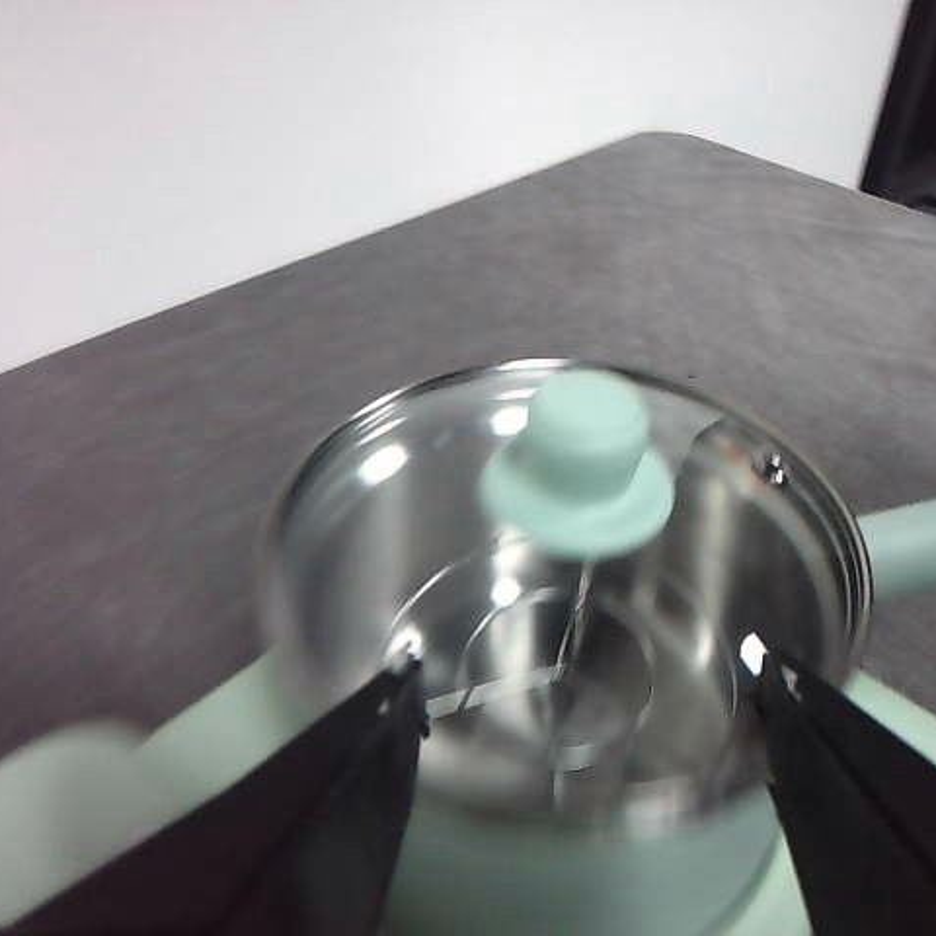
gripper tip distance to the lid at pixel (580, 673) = 10.8 centimetres
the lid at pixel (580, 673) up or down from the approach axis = down
